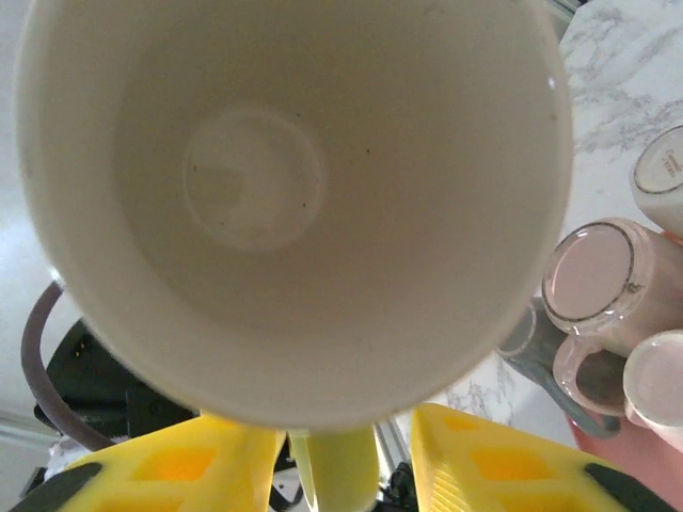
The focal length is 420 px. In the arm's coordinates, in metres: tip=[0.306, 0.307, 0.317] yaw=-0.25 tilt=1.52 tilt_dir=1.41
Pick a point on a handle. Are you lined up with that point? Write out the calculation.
Handle: at (333, 469)
Spot straight below the gripper: right of the picture
Error right in the picture ≈ -0.007 m
Error up in the picture ≈ -0.007 m
Picture right, in the arm's axes = (cos(yaw), sin(yaw)) = (cos(-0.25), sin(-0.25)) = (0.969, -0.247)
Picture up, in the arm's axes = (-sin(yaw), cos(yaw)) = (0.247, 0.969)
Move = error right × picture right + error up × picture up = -0.007 × (0.969, -0.247) + (-0.007) × (0.247, 0.969) = (-0.009, -0.005) m
Target = tip + move = (0.306, 0.307) + (-0.009, -0.005) = (0.297, 0.302) m
Distance to move = √((-0.009)² + (-0.005)²) = 0.010 m
Lined up (within 0.02 m)? 0.010 < 0.02, so yes
